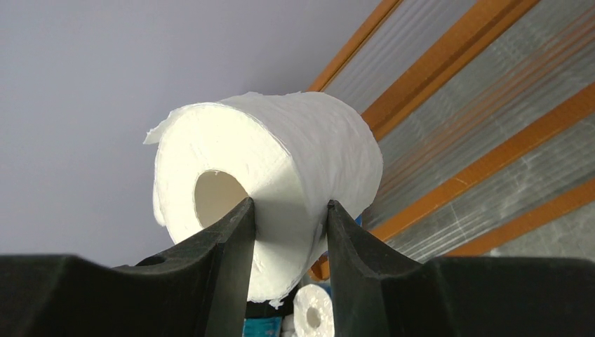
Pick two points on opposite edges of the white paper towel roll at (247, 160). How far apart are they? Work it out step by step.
Physical size ≈ 8.3 cm
Opposite edges: (187, 105), (321, 228)
Size in the image = √((321 − 187)² + (228 − 105)²) = 182 px
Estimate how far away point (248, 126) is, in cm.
12.8
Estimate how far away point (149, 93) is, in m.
0.382
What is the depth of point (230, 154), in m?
0.136
